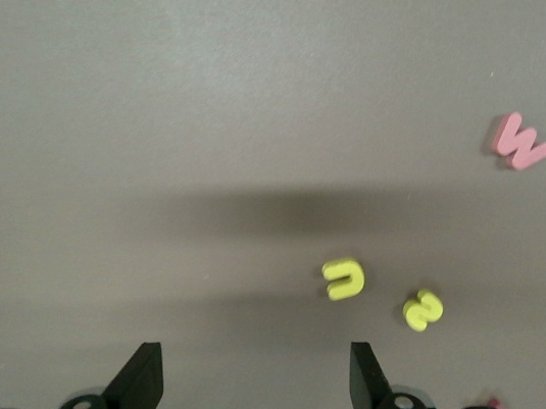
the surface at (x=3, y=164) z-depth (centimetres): 23.9
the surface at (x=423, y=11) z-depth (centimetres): 22.6
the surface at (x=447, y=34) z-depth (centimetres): 22.8
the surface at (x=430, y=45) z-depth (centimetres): 22.9
